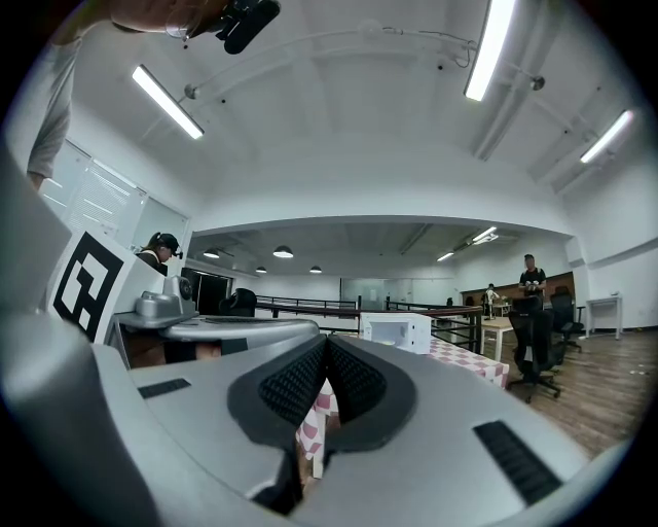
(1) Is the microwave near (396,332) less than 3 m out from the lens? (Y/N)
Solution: Y.
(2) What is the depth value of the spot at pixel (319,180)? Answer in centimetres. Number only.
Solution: 220.0
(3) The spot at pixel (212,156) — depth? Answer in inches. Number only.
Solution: 94.6
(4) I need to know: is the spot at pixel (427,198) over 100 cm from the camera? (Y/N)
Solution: Y.
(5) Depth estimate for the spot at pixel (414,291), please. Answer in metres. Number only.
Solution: 5.816
